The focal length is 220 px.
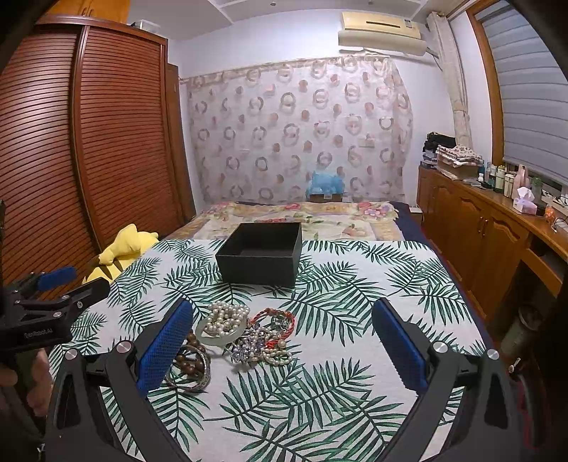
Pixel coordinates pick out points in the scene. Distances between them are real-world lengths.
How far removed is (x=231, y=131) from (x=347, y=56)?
1433 millimetres

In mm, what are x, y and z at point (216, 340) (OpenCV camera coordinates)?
(-80, 122, 237)

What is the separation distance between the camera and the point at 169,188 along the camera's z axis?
1.309 metres

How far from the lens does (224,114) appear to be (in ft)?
6.428

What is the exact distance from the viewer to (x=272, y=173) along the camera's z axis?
2180 mm

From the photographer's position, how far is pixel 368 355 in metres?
0.218

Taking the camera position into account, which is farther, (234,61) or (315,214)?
(234,61)

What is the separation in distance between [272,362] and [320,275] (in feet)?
0.596

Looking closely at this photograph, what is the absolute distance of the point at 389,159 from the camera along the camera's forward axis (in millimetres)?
1859

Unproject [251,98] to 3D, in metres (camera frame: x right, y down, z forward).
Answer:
(-0.309, -1.419, 1.856)

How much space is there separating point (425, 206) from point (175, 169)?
85.98 inches

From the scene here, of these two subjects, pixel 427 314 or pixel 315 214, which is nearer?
pixel 427 314

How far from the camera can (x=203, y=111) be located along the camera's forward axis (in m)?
1.967

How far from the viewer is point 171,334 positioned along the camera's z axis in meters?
0.084

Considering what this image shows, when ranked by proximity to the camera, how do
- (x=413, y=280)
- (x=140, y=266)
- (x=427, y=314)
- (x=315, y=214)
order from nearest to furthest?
1. (x=427, y=314)
2. (x=413, y=280)
3. (x=140, y=266)
4. (x=315, y=214)

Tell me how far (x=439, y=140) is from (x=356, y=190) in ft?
3.322

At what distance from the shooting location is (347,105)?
1744 mm

